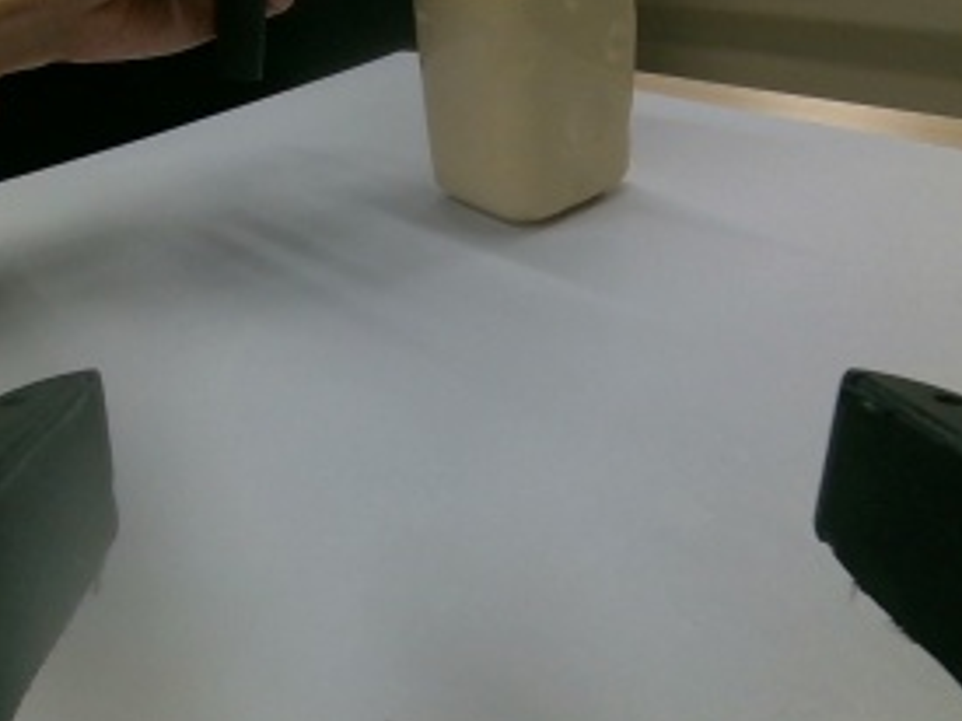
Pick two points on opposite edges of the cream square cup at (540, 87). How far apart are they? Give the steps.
Physical span ≈ 9.8 cm
Edges: (425, 87), (631, 87)
Span in pixels = 631 - 425 = 206 px
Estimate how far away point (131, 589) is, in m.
0.219
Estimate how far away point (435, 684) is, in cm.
18.2
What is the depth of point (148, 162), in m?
0.541
